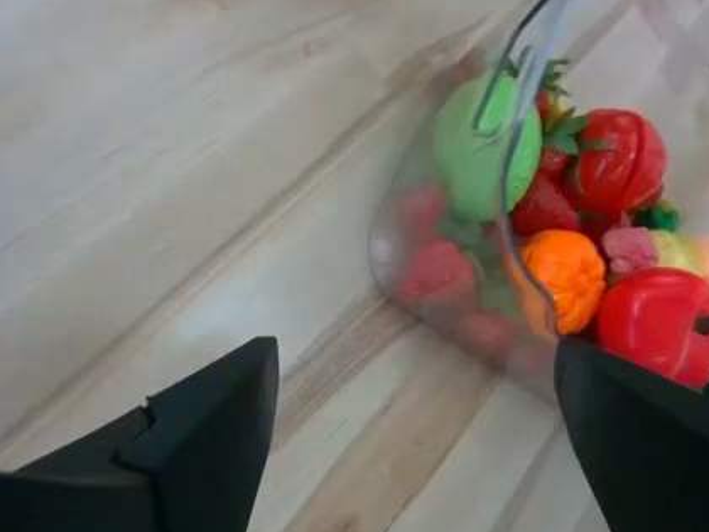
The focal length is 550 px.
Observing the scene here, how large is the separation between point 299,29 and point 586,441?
22.1 cm

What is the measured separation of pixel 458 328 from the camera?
0.259m

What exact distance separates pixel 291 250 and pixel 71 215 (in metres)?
0.085

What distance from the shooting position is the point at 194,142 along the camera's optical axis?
0.739 feet

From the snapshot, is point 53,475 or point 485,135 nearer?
point 53,475

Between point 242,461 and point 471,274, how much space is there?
0.561ft

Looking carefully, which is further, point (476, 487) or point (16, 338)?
point (476, 487)

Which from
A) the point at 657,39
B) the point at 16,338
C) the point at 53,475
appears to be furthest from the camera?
the point at 657,39

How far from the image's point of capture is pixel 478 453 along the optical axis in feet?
0.881

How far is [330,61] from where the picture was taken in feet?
0.845

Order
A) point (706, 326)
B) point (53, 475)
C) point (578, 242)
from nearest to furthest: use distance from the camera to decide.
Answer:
point (53, 475) → point (706, 326) → point (578, 242)

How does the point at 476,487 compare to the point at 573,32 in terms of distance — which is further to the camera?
the point at 573,32

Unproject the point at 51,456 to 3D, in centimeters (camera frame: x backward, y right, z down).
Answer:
(-6.2, -3.4, 2.2)

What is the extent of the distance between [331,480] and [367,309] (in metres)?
0.075

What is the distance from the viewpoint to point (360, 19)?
0.268 metres

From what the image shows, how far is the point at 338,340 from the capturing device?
0.797ft

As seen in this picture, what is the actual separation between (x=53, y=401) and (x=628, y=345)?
235 millimetres

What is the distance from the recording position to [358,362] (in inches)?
9.69

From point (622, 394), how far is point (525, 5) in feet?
0.991

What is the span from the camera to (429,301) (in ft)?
0.812

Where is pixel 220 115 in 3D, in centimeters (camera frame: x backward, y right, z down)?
(-23.1, -5.6, -6.3)

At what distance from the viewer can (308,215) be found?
244 mm

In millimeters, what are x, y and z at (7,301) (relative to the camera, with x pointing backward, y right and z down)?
(-191, -120, 12)
